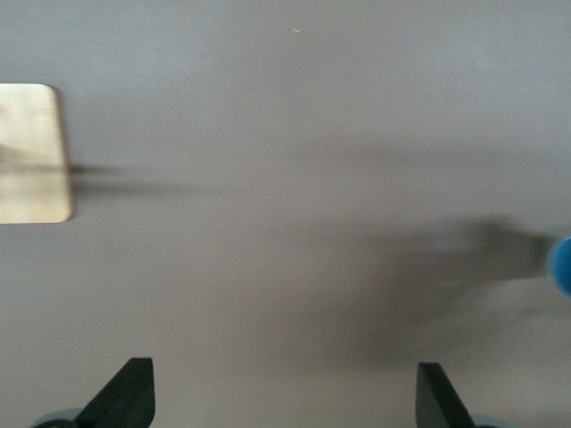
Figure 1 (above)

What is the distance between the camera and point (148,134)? 54 cm.
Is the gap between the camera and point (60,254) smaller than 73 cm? Yes.
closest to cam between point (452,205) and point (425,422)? Point (425,422).
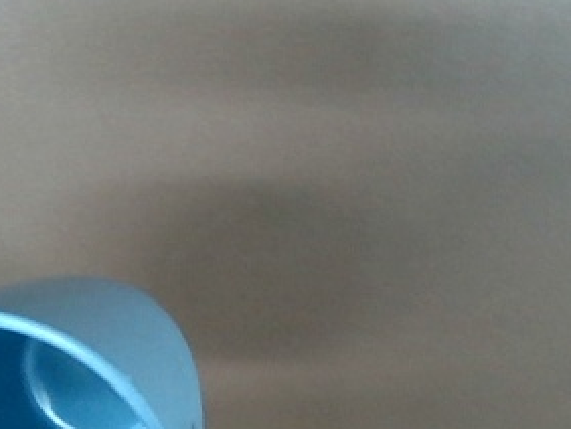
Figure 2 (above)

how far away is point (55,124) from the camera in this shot 30 cm.
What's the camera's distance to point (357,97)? 32 cm.
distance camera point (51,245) 31 cm.
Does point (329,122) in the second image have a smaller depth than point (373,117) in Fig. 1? Yes.
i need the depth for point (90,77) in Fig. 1 52 cm.
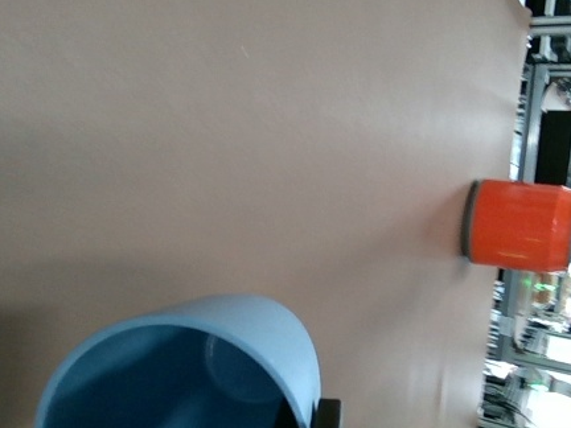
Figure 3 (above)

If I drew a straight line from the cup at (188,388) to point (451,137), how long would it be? 74 cm.
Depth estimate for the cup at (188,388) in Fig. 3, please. 22 cm.
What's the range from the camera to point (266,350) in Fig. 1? 63 cm.
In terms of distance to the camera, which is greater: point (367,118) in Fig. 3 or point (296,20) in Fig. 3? Point (367,118) in Fig. 3.
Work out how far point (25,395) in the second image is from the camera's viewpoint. 22 cm.
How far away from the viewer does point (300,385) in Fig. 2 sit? 35 cm.
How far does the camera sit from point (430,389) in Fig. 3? 93 cm.
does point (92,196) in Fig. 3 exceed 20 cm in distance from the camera Yes.
